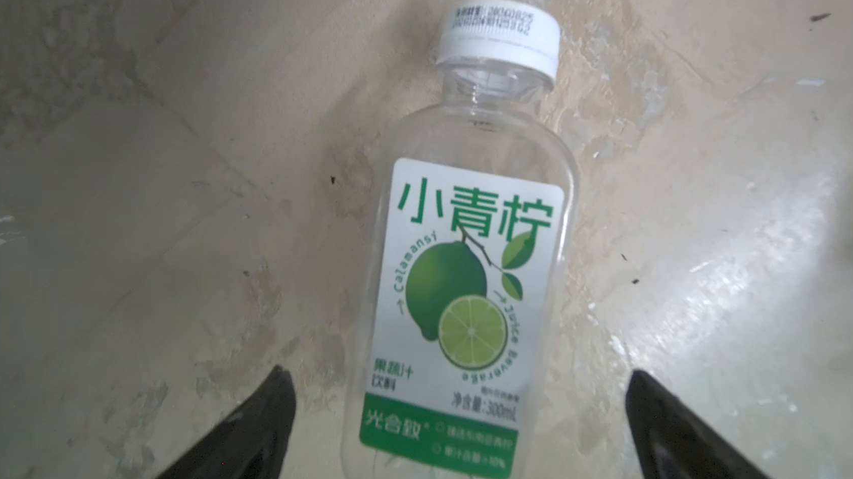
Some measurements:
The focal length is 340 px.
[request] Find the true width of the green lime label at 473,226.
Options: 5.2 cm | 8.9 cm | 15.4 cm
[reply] 5.2 cm
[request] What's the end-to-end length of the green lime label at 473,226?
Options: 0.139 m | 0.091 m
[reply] 0.091 m
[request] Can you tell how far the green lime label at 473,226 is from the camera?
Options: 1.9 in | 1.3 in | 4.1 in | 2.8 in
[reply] 4.1 in
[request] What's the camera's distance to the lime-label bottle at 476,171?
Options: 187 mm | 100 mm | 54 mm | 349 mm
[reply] 100 mm
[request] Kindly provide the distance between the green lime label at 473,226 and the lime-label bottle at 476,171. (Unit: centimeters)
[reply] 1.6 cm.
